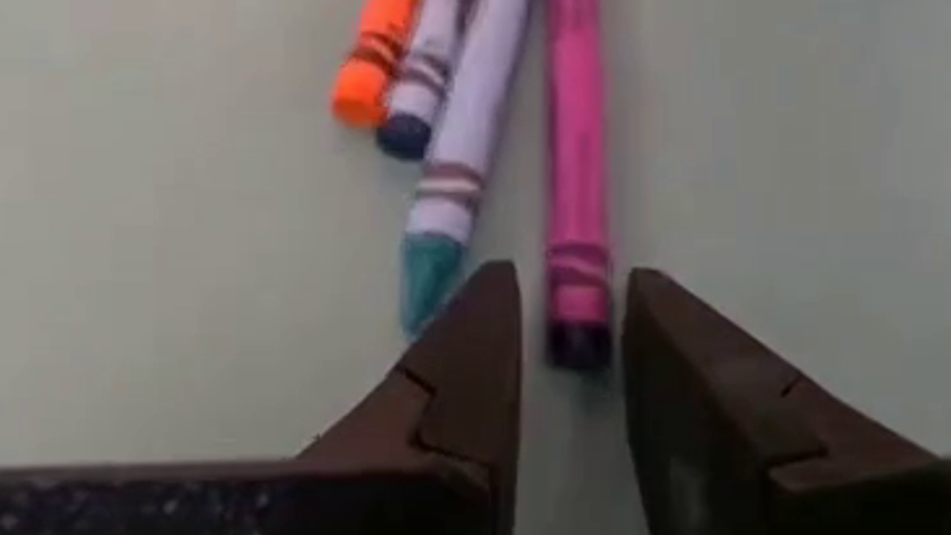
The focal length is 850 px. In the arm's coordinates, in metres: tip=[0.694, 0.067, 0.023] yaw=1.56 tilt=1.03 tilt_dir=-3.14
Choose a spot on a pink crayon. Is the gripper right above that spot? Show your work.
Pink crayon: pixel (570, 120)
Spot straight below the gripper: (580, 311)
Error right in the image ≈ -0.001 m
Error up in the image ≈ 0.022 m
Image right, in the arm's axes = (cos(yaw), sin(yaw)) = (cos(1.56), sin(1.56)) = (0.011, 1.000)
Image up, in the arm's axes = (-sin(yaw), cos(yaw)) = (-1.000, 0.011)
Move = error right * image right + error up * image up = -0.001 * (0.011, 1.000) + 0.022 * (-1.000, 0.011) = (-0.022, -0.001) m
New position = tip + move = (0.694, 0.067) + (-0.022, -0.001) = (0.672, 0.066) m
Distance to move = sqrt((-0.022)^2 + (-0.001)^2) = 0.022 m
Lined up (within 0.02 m)? 0.022 >= 0.02, so no
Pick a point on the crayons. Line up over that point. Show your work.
Crayons: pixel (481, 58)
Spot straight below the gripper: (580, 311)
Error right in the image ≈ -0.013 m
Error up in the image ≈ 0.033 m
Image right, in the arm's axes = (cos(yaw), sin(yaw)) = (cos(1.56), sin(1.56)) = (0.011, 1.000)
Image up, in the arm's axes = (-sin(yaw), cos(yaw)) = (-1.000, 0.011)
Move = error right * image right + error up * image up = -0.013 * (0.011, 1.000) + 0.033 * (-1.000, 0.011) = (-0.033, -0.013) m
New position = tip + move = (0.694, 0.067) + (-0.033, -0.013) = (0.661, 0.054) m
Distance to move = sqrt((-0.033)^2 + (-0.013)^2) = 0.035 m
Lined up to begin with (within 0.02 m)? 0.035 >= 0.02, so no
